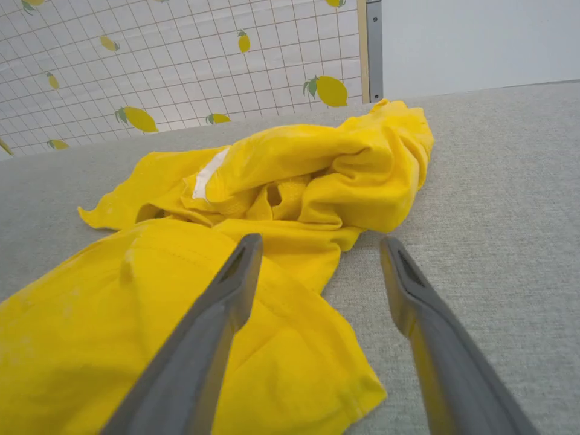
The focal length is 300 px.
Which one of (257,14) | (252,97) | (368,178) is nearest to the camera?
(368,178)

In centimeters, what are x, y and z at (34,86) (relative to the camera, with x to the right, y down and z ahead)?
(-70.1, -36.2, 82.6)

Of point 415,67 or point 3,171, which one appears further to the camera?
point 415,67

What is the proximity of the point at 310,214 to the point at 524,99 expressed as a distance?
28.9 cm

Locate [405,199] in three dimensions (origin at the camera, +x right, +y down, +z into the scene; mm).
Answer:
(58, -9, 144)

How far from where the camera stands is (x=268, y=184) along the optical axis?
15.9cm

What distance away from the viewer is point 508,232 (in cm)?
16.1

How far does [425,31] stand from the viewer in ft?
2.48

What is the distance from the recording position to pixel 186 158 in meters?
0.26

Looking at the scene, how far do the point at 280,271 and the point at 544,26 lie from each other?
1027 millimetres

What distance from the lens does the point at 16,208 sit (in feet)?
0.98

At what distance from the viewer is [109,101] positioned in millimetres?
838

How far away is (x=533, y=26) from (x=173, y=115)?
3.286 feet

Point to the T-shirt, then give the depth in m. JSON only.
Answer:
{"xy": [286, 157], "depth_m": 0.148}

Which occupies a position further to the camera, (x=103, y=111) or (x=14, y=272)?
(x=103, y=111)

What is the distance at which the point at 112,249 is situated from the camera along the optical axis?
162 millimetres

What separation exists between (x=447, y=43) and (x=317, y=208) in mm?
885

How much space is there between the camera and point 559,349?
0.378 feet
